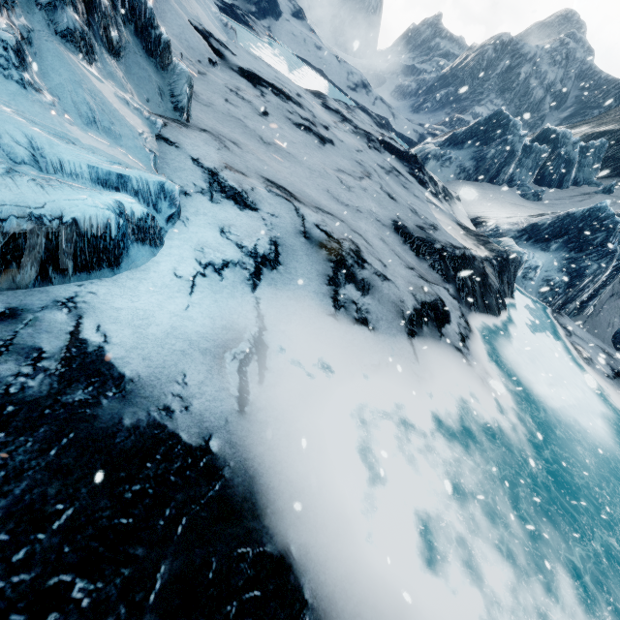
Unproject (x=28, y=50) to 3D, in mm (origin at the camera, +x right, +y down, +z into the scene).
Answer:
(-3649, -3360, 4020)

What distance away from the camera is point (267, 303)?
486 centimetres

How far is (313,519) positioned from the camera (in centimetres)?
317

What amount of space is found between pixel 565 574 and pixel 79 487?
7.00m

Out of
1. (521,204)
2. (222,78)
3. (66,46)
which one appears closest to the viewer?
(66,46)

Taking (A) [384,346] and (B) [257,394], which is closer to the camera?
(B) [257,394]

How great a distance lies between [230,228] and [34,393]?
365 centimetres

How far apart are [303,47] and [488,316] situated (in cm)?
4722

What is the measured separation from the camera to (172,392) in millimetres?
3021

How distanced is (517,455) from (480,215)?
851 inches

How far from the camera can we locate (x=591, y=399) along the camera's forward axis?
39.5 feet

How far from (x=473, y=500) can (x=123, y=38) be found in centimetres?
1014

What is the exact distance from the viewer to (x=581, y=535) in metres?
5.91

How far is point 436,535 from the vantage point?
13.3ft

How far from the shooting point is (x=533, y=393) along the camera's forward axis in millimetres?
9156

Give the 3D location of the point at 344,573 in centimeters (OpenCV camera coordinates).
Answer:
(33, 256, 301)

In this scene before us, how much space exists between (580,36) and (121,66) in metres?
100

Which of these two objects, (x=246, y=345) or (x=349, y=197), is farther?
(x=349, y=197)

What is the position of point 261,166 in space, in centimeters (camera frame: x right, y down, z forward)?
(-123, -362, 780)

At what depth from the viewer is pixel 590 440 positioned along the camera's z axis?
9.27 meters

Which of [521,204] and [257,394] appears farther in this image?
[521,204]

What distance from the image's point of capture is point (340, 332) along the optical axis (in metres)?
5.47

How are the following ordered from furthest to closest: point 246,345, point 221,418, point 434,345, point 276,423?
point 434,345 → point 246,345 → point 276,423 → point 221,418
